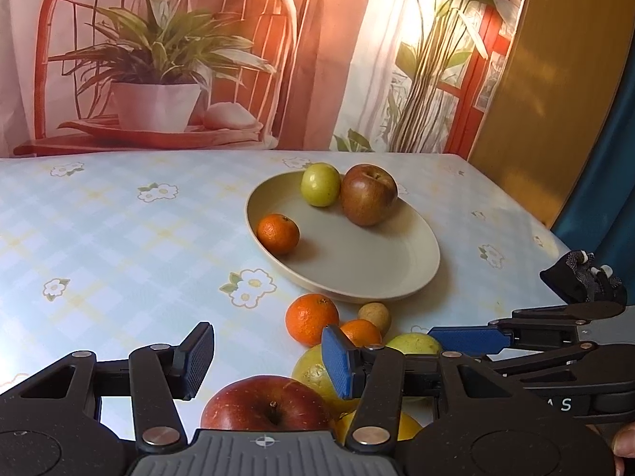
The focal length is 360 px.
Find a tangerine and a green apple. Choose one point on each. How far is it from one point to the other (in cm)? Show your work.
Tangerine: pixel (311, 312), depth ≈ 24.2 cm
Green apple: pixel (321, 181), depth ≈ 36.7 cm
Offset in the image plane ≈ 11.6 cm
Depth offset = 36.7 − 24.2 = 12.5 cm
Straight-line distance = √(offset in the image plane² + depth offset²) = √(11.6² + 12.5²) = 17.1 cm
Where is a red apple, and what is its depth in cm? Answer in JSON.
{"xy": [258, 402], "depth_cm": 15.9}
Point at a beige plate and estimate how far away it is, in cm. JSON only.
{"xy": [343, 260], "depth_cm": 32.9}
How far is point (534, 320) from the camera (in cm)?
17.6
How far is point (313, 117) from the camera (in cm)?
61.7
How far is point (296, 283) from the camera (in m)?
0.279
